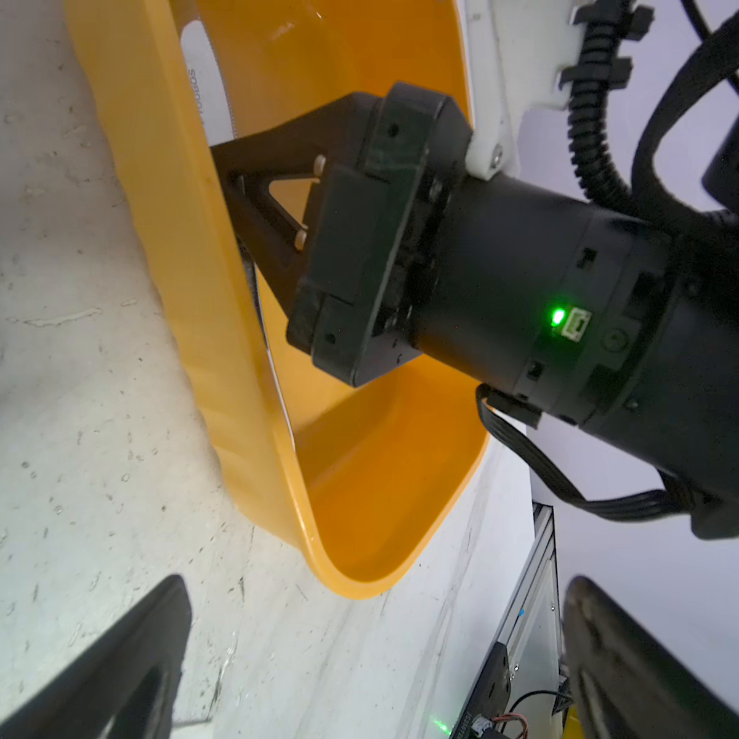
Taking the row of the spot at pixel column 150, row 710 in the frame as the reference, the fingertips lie above it.
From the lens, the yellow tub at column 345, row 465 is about 23 cm away.
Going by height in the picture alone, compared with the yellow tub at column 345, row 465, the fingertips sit lower.
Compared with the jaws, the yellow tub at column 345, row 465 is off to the left.
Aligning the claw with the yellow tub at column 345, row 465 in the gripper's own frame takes 2 cm left and 6 cm down.
